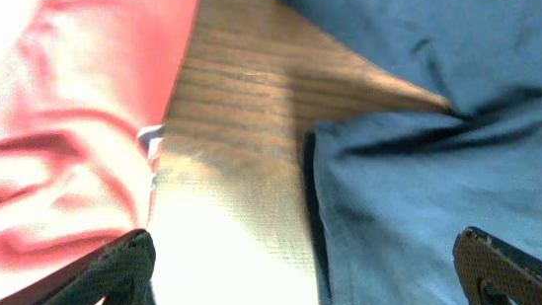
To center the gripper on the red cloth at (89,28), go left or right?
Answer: left
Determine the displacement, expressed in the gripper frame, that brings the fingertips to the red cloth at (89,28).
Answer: left 11.7cm, up 4.7cm, forward 10.8cm
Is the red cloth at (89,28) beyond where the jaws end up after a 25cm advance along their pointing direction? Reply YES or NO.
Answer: NO
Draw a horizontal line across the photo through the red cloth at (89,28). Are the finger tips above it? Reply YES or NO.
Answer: NO
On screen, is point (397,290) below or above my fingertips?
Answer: below
